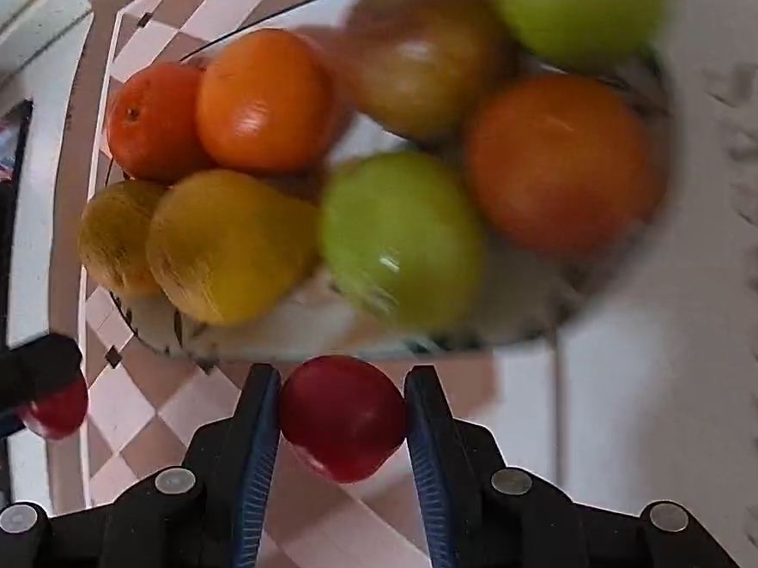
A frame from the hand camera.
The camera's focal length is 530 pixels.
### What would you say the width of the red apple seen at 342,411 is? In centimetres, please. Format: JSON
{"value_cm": 2.9}

